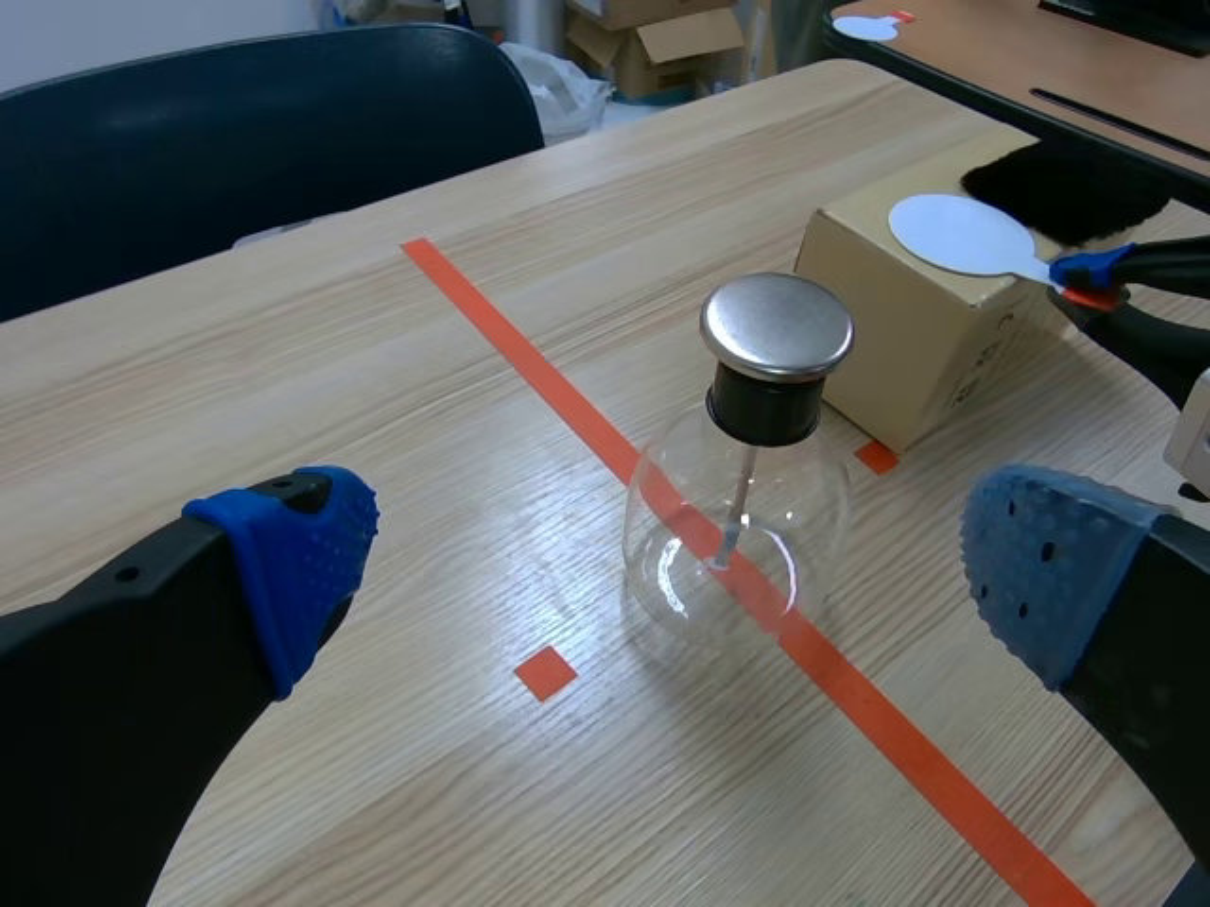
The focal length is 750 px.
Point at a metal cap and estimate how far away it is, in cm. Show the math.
Position in the image: (776, 329)
Edge pixels: (700, 327), (851, 327)
Apparent span = 851 - 700 = 151 px
True span ≈ 4.7 cm
Depth = focal length * true span / apparent span = 750 * 4.7 / 151 = 23.3 cm
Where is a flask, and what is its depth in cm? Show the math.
Position in the image: (738, 499)
Edge pixels: (641, 458), (841, 463)
Apparent span = sqrt((841 - 641)^2 + (463 - 458)^2) = 200 px
True span ≈ 7.7 cm
Depth = focal length * true span / apparent span = 750 * 7.7 / 200 = 28.9 cm
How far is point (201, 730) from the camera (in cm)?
7.9
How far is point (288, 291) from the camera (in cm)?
46.8
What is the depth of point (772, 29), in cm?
168.7
